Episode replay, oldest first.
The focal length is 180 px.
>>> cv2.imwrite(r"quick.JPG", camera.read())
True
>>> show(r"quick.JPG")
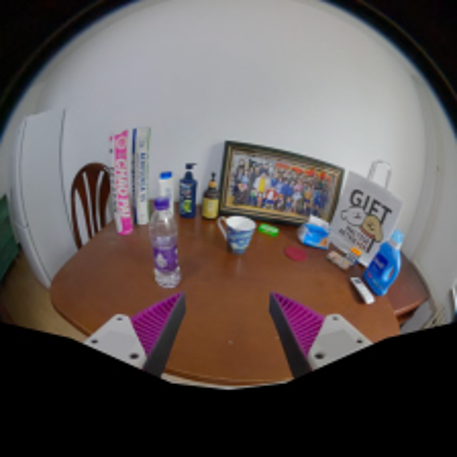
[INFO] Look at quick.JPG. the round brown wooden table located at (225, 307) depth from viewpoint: 0.41 meters
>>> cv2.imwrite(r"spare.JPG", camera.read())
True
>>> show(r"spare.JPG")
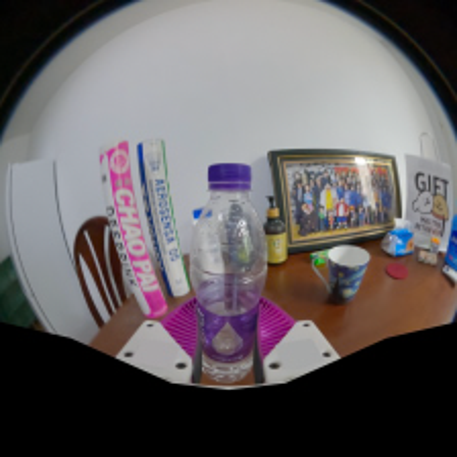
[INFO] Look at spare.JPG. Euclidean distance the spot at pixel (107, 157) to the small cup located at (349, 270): 0.49 meters
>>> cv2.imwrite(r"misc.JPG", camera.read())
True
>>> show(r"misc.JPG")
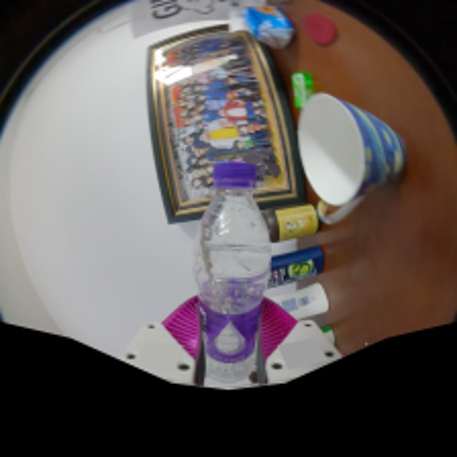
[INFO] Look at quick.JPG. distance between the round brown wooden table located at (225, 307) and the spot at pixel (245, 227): 0.27 meters
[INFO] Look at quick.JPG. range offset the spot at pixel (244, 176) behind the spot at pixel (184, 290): 0.35 meters
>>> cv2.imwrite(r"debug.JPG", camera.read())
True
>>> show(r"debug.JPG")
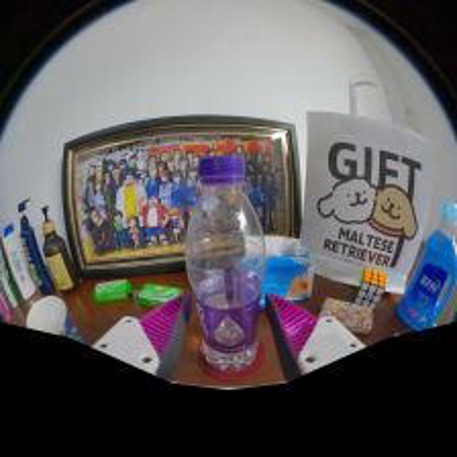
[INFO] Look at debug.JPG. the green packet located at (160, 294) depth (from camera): 0.28 meters
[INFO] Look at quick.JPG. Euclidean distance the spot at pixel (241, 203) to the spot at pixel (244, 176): 0.12 meters
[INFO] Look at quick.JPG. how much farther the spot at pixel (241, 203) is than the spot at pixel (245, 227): 0.24 meters
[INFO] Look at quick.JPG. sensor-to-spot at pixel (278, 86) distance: 0.62 meters
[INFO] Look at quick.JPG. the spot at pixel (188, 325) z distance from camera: 0.34 meters
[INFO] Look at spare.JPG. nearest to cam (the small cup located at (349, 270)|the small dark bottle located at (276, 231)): the small cup
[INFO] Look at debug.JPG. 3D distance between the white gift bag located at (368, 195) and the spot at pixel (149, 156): 0.45 meters
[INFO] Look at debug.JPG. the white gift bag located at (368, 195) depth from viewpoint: 0.24 meters
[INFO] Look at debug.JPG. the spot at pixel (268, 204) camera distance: 0.43 meters
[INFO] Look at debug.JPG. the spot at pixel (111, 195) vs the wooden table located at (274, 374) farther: the spot at pixel (111, 195)
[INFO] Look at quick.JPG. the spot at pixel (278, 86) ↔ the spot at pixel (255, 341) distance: 0.99 meters
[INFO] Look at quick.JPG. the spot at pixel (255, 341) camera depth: 0.33 meters
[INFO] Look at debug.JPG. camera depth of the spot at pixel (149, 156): 0.34 meters
